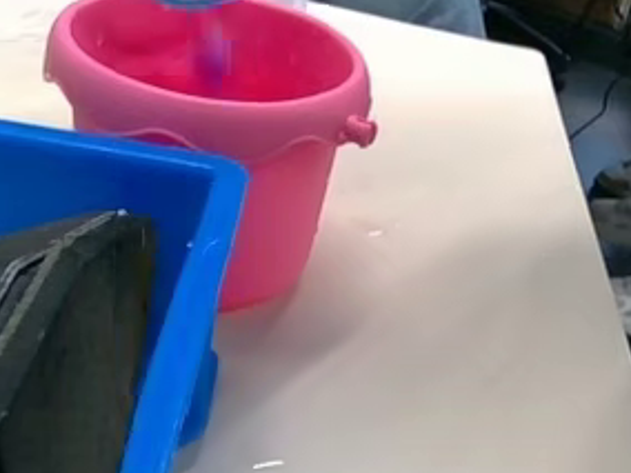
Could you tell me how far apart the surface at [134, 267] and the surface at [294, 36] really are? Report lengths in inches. About 10.2 inches.
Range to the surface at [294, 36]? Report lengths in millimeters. About 341 millimeters.
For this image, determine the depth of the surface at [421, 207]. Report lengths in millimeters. About 426 millimeters.
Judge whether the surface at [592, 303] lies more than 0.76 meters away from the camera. No.
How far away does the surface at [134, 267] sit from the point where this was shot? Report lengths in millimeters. About 93 millimeters.
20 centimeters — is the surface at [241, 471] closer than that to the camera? No.
